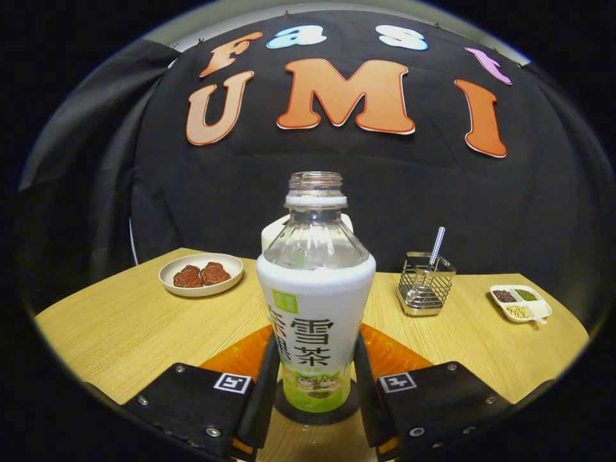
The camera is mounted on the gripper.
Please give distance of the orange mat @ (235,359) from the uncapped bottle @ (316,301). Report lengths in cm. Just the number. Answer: 6.2
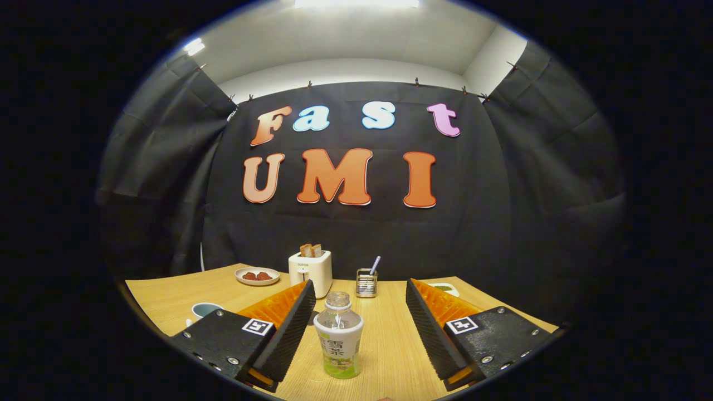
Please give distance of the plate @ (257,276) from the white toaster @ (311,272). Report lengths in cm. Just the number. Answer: 30.8
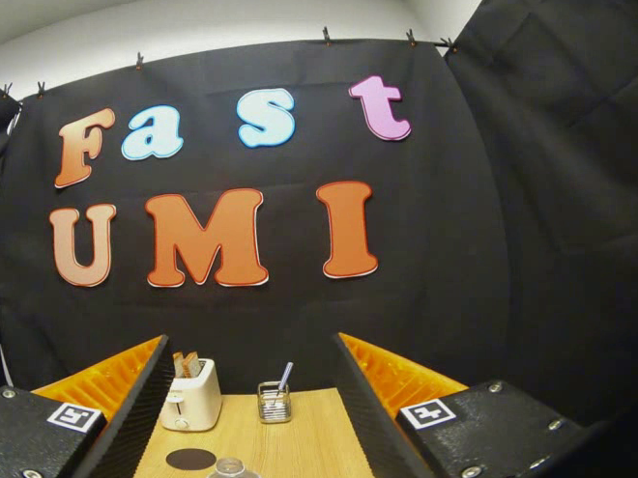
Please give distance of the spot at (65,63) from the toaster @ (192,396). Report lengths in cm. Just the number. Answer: 229.7
